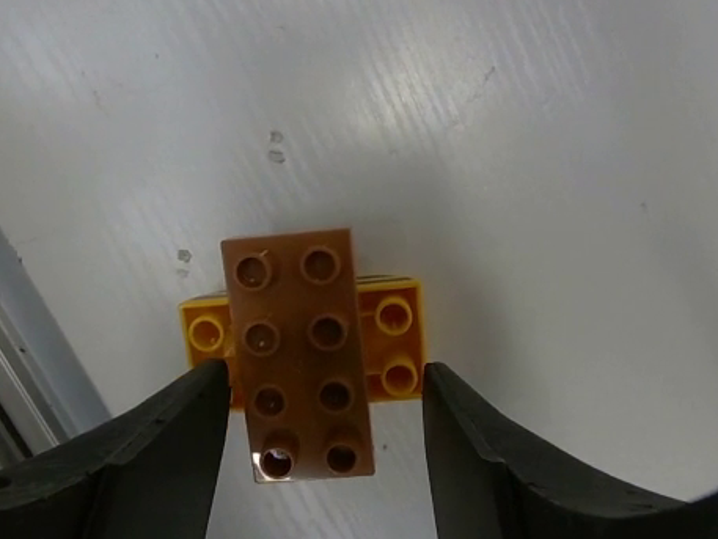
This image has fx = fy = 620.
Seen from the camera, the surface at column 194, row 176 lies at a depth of 17.3 centimetres.
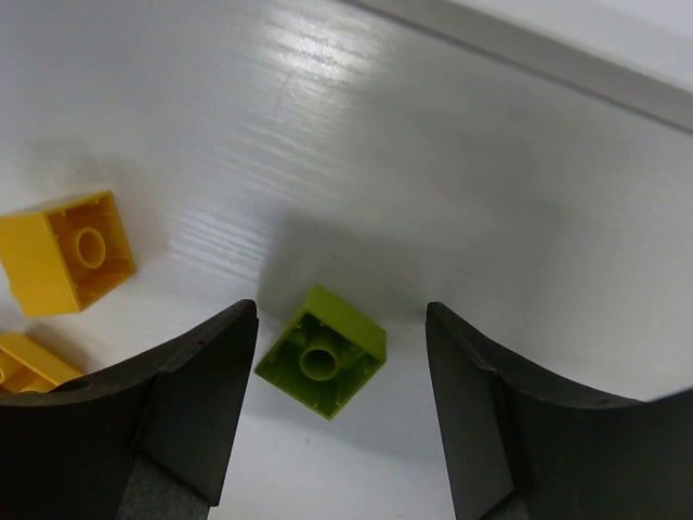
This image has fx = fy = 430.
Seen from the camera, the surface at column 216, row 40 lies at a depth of 12.6 centimetres.
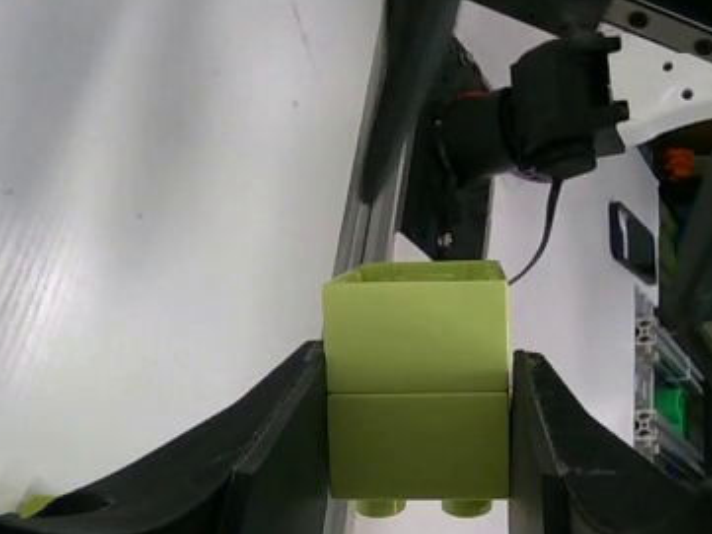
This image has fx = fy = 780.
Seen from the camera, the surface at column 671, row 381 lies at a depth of 101.1 centimetres.
